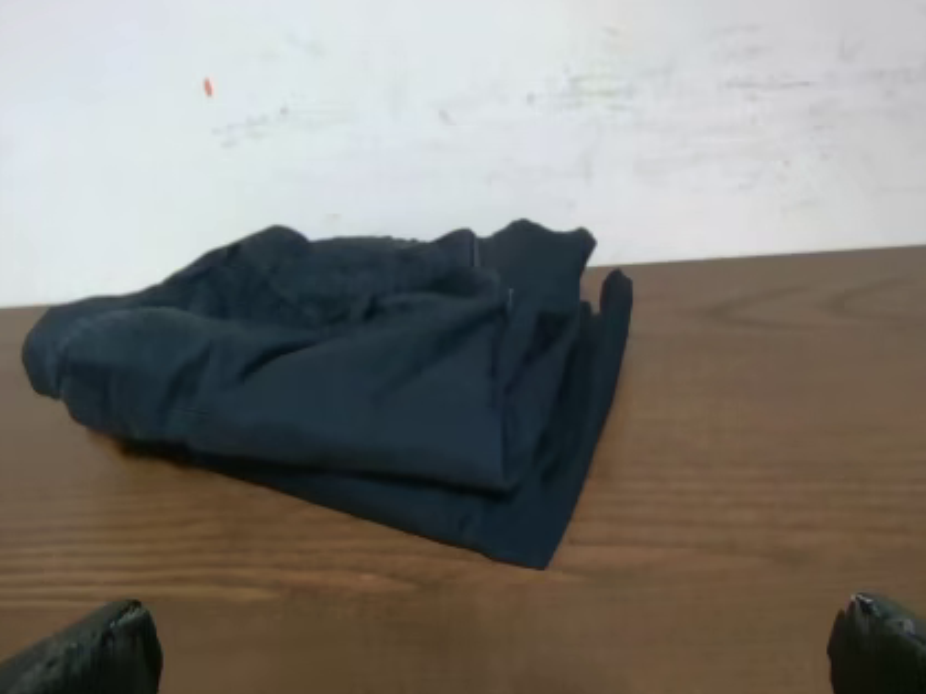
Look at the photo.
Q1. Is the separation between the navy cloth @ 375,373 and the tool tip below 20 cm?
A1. No.

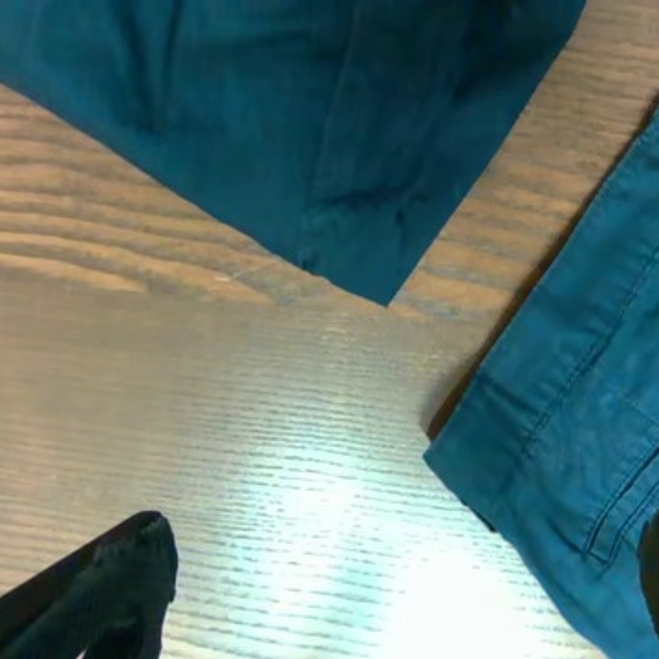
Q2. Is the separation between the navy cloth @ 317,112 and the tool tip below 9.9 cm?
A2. No.

